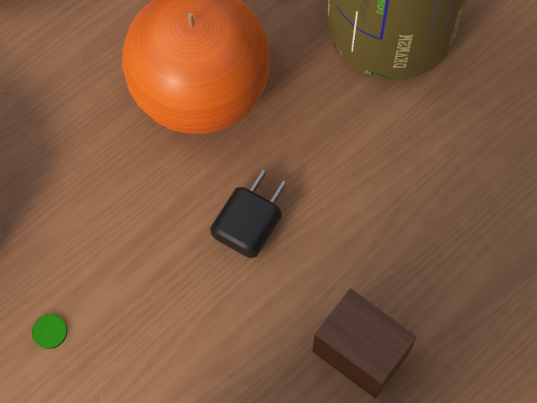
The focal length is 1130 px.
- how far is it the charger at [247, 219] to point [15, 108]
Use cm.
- 15.2 cm
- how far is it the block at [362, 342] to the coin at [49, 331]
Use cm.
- 16.5 cm
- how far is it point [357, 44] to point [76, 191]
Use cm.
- 17.3 cm
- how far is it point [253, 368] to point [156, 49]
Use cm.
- 17.1 cm
